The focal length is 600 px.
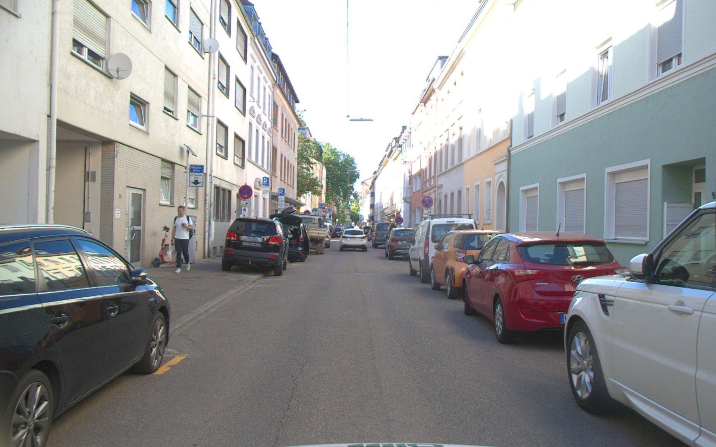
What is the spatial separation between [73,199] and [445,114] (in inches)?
1100

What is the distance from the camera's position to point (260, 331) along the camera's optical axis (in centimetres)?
886

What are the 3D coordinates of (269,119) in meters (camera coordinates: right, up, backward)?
(-6.68, 6.76, -42.55)

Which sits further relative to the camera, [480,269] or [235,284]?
[235,284]

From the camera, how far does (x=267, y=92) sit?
137ft

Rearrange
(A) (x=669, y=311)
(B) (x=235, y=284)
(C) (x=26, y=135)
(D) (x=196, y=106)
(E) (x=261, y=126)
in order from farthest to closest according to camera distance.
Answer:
(E) (x=261, y=126), (D) (x=196, y=106), (B) (x=235, y=284), (C) (x=26, y=135), (A) (x=669, y=311)

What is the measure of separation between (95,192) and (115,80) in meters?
2.69

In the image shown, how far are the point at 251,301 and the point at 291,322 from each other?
2886 millimetres

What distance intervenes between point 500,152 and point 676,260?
827 inches

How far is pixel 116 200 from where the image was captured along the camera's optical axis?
594 inches

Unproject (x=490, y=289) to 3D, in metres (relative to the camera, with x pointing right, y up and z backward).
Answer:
(1.89, -1.00, -9.00)

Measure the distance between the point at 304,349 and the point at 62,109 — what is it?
7886 mm

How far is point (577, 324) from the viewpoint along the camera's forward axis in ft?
18.1

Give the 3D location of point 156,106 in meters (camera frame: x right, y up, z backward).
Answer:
(-6.18, 3.21, -17.90)

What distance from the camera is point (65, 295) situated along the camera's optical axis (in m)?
4.17

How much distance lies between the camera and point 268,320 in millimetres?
9658

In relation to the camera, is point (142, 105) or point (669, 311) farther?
point (142, 105)

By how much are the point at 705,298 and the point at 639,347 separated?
0.86 m

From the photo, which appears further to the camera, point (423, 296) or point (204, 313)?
point (423, 296)

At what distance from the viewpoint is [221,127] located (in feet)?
90.0

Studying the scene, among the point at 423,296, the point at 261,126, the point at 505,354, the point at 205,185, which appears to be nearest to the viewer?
the point at 505,354

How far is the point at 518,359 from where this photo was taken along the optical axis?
23.5 ft

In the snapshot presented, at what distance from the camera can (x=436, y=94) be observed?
4303cm
